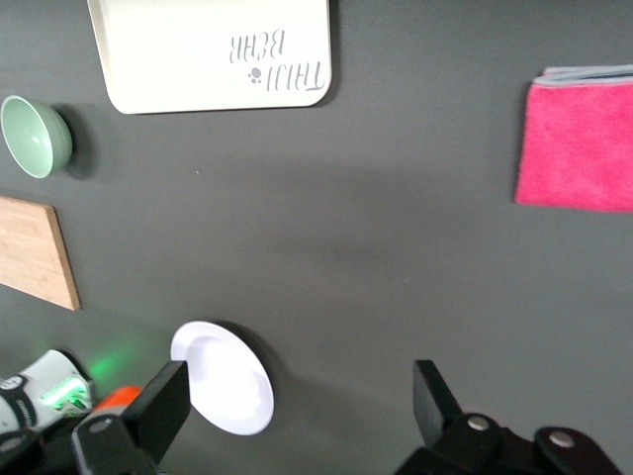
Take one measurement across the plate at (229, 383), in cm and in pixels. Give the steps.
Actual span ≈ 21.6 cm
Opposite edges: (199, 322), (249, 435)
Span in pixels = √((249 - 199)² + (435 - 322)²) = 124 px
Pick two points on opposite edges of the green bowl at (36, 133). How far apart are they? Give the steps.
Actual span ≈ 13.2 cm
Opposite edges: (17, 96), (55, 171)
Span in pixels = √((55 - 17)² + (171 - 96)²) = 84 px
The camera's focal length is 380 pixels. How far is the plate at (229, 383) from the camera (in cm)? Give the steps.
Depth = focal length · actual span / span in pixels = 380 · 21.6 / 124 = 66.2 cm
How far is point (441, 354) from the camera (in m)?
0.482
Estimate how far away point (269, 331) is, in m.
0.608
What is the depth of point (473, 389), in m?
0.477
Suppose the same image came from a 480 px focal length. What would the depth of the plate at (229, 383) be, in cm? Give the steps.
Depth = focal length · actual span / span in pixels = 480 · 21.6 / 124 = 83.6 cm
